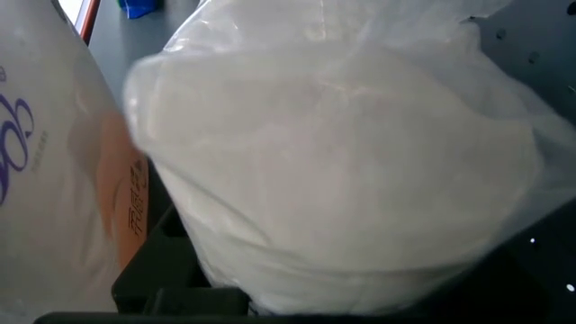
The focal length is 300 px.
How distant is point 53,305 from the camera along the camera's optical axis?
4.50 inches

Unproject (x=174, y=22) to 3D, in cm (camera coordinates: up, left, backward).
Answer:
(16.9, 13.4, -34.3)

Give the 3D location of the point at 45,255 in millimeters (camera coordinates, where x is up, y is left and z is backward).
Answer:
(-34, 93, -112)

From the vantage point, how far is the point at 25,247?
0.10 meters

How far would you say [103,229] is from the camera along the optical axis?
0.15 meters

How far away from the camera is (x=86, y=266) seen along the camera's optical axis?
0.13 metres

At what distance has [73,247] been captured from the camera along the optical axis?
12.7 cm

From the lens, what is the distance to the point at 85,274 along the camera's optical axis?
13.2 centimetres

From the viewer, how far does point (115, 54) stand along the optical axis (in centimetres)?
31.1

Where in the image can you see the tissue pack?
[45,162]

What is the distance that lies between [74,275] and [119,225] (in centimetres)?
4.1

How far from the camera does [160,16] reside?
350 millimetres
